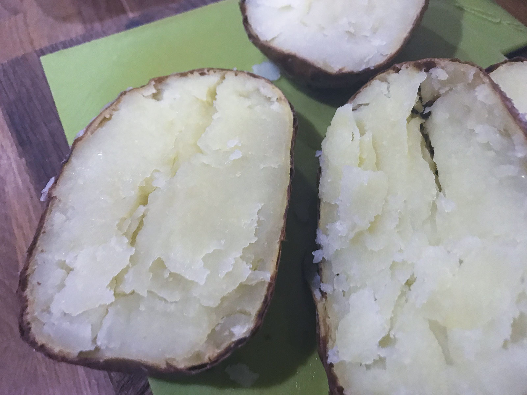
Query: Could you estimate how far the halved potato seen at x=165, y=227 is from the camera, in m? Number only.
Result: 0.155
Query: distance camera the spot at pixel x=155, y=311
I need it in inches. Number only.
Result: 5.8
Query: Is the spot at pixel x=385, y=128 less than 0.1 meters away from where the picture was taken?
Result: No.
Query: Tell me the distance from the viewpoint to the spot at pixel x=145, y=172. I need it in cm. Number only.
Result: 16.2
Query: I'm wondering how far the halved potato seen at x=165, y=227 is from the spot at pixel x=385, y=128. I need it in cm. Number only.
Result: 7.8
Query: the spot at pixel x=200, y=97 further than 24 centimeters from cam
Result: No.
